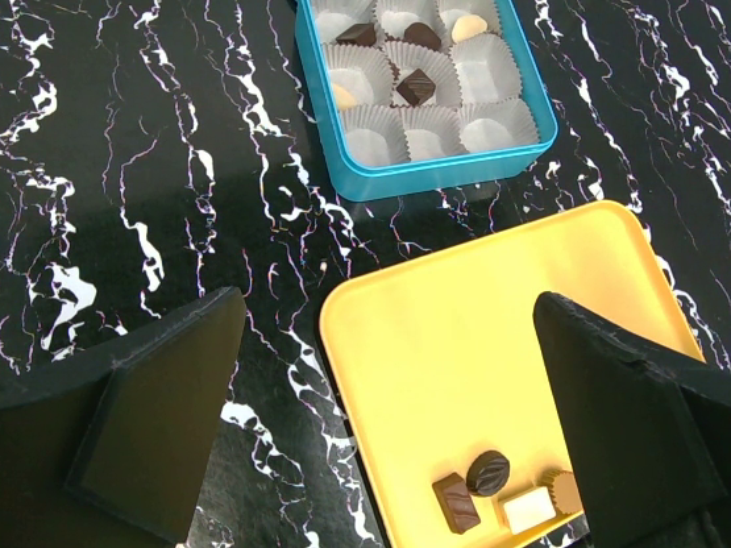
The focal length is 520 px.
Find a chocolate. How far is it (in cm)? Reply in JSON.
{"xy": [489, 472], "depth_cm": 36.7}
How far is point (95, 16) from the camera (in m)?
0.41
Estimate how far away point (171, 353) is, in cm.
10.2
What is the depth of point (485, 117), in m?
0.47
